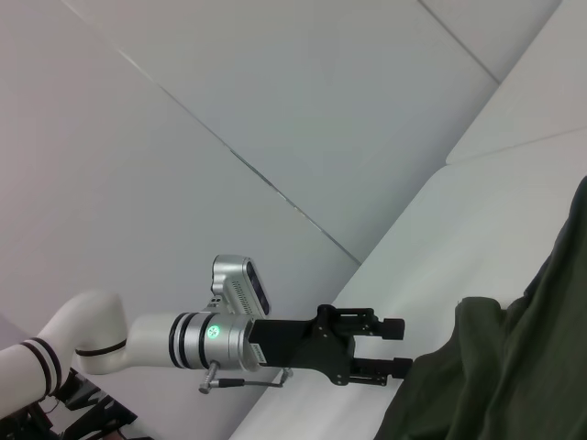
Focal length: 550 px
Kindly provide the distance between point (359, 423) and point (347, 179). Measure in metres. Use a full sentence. In the real scene, point (359, 423) and point (347, 179) are separated by 0.510 metres, point to point.
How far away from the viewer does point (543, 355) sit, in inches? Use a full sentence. In camera coordinates, point (543, 355) has a depth of 15.4 inches.
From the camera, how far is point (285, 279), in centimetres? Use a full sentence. Point (285, 279) lies at roughly 97.6 centimetres from the camera.
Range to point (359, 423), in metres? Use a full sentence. Point (359, 423) has a depth from the camera of 0.569 metres.
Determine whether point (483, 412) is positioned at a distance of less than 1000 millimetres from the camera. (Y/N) Y
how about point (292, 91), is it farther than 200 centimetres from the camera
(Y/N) N
